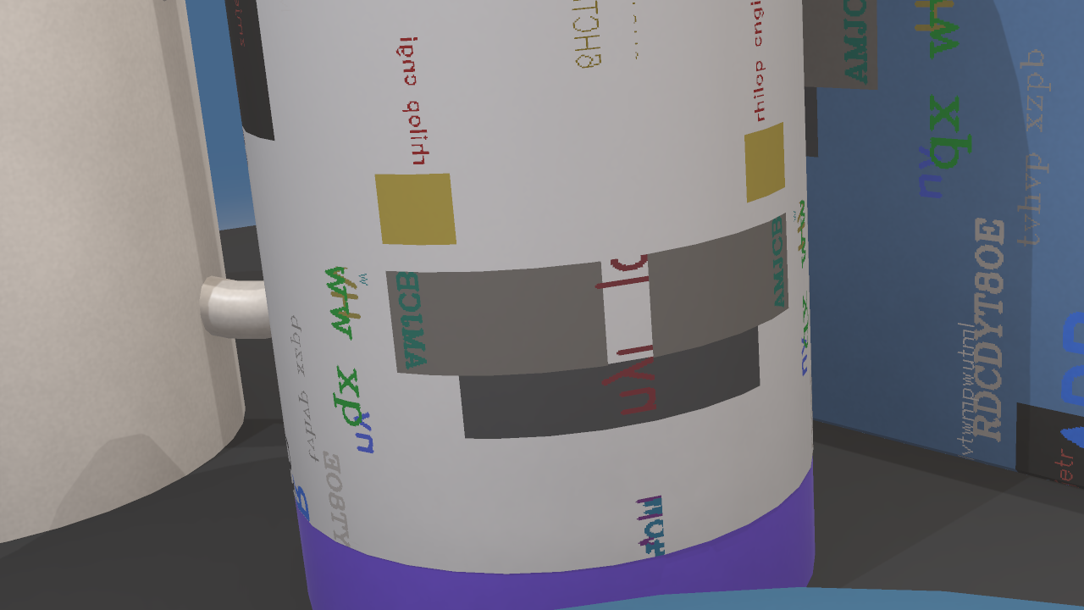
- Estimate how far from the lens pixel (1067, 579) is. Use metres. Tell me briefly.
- Pixel (1067, 579) is at a depth of 0.173 m.
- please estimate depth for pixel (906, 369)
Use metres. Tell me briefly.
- Pixel (906, 369) is at a depth of 0.213 m.
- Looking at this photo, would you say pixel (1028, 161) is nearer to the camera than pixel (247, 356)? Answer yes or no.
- Yes
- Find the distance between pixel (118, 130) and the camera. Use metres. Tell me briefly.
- The distance between the lens and pixel (118, 130) is 0.210 m.
